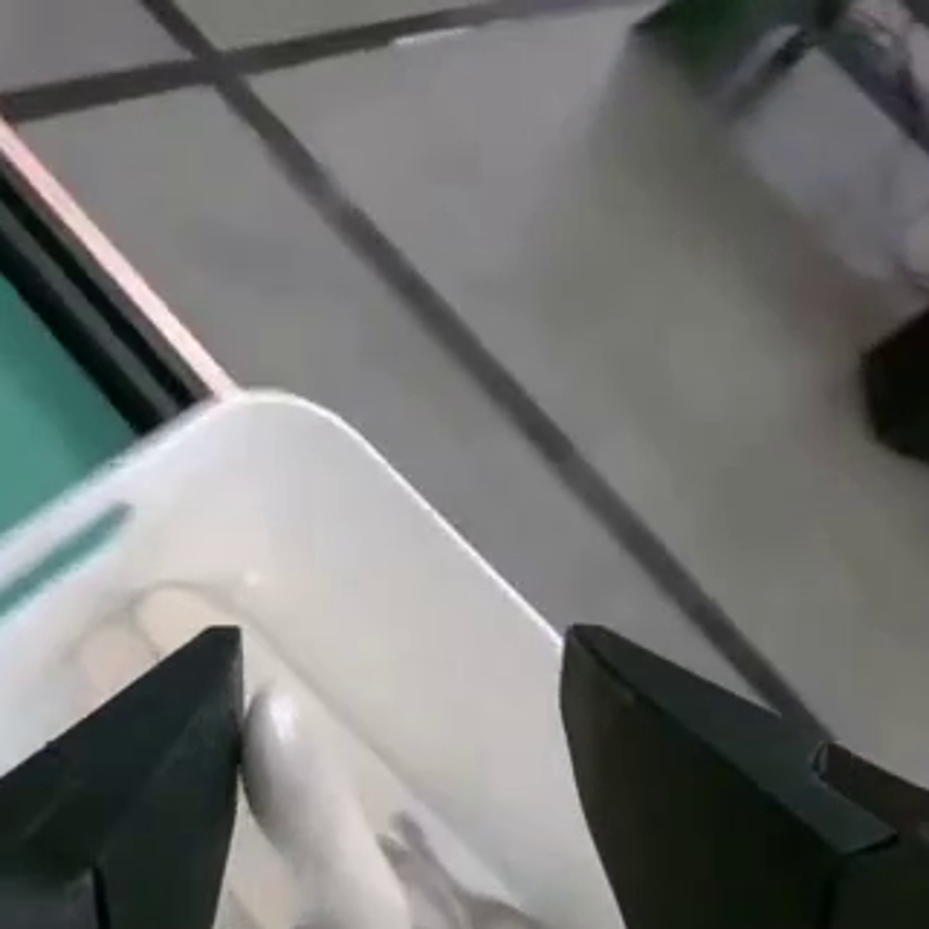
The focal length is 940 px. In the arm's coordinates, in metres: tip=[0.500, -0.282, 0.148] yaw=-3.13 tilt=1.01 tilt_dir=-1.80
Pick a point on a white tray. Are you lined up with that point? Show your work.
White tray: pixel (282, 551)
Where the gripper would land if it went straight down: (171, 914)
Offset right in the picture ~ 0.011 m
Offset up in the picture ~ 0.075 m
Picture right, in the arm's axes = (cos(yaw), sin(yaw)) = (cos(-3.13), sin(-3.13)) = (-1.000, -0.012)
Picture up, in the arm's axes = (-sin(yaw), cos(yaw)) = (0.012, -1.000)
Move = offset right * picture right + offset up * picture up = 0.011 * (-1.000, -0.012) + 0.075 * (0.012, -1.000) = (-0.010, -0.075) m
Goal = tip + move = (0.500, -0.282) + (-0.010, -0.075) = (0.490, -0.357) m
Distance to move = sqrt((-0.010)**2 + (-0.075)**2) = 0.076 m
Lined up (within 0.02 m)? 0.076 >= 0.02, so no
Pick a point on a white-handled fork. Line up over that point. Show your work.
White-handled fork: pixel (302, 826)
Where the gripper would land if it went straight down: (171, 914)
Offset right in the picture ~ -0.013 m (as if seen from straight overhead; perspective puts the point's pixel right of the landing spot)
Offset up in the picture ~ -0.017 m (as if seen from straight overhead; perspective puts the point's pixel above the landing spot)
Picture right, in the arm's axes = (cos(yaw), sin(yaw)) = (cos(-3.13), sin(-3.13)) = (-1.000, -0.012)
Picture up, in the arm's axes = (-sin(yaw), cos(yaw)) = (0.012, -1.000)
Move = offset right * picture right + offset up * picture up = -0.013 * (-1.000, -0.012) + (-0.017) * (0.012, -1.000) = (0.013, 0.017) m
Goal = tip + move = (0.500, -0.282) + (0.013, 0.017) = (0.513, -0.265) m
Distance to move = sqrt(0.013**2 + 0.017**2) = 0.021 m
Already lined up (within 0.02 m)? 0.021 >= 0.02, so no
